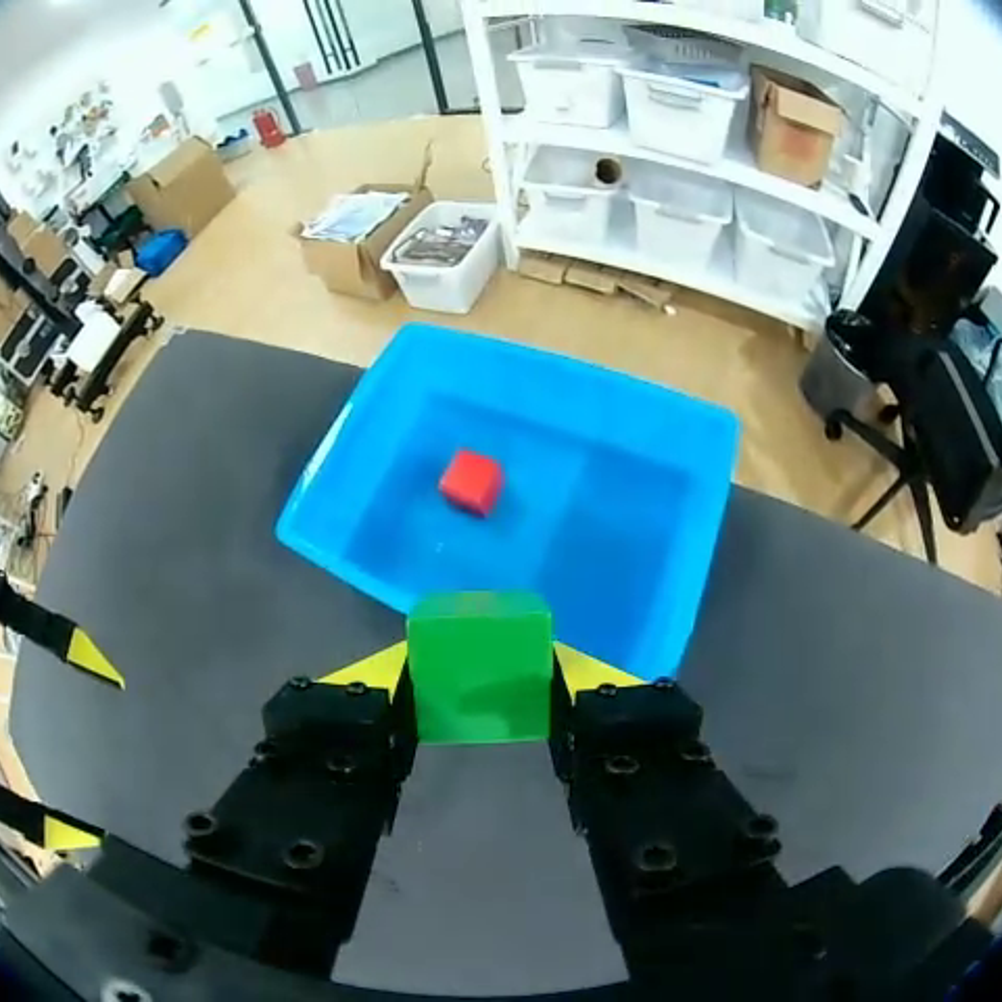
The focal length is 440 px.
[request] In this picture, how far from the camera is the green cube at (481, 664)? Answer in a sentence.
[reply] The estimated depth of the green cube at (481, 664) from the camera is 4 inches.
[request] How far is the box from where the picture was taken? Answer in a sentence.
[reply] The box lies at roughly 11 inches from the camera.
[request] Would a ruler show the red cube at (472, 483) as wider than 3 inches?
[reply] No
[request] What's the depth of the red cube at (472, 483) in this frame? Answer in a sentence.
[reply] The camera is separated from the red cube at (472, 483) by 11 inches.
